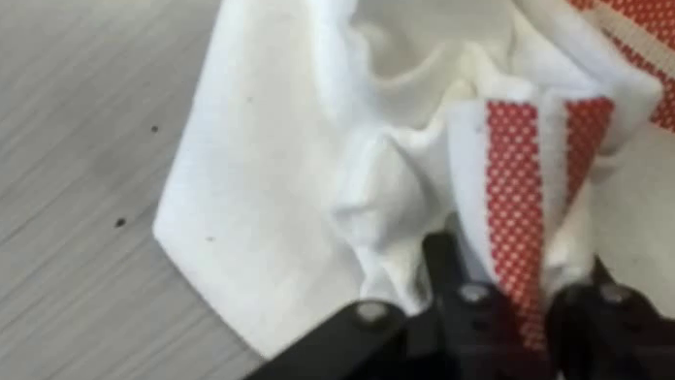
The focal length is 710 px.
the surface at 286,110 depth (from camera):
17 centimetres.
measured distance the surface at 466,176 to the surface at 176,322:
10 centimetres.
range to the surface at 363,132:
16 centimetres.
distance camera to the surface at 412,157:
15 centimetres.
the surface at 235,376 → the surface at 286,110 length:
8 centimetres.
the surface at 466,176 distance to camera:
14 centimetres.
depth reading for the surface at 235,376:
20 centimetres.
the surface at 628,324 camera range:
12 centimetres.
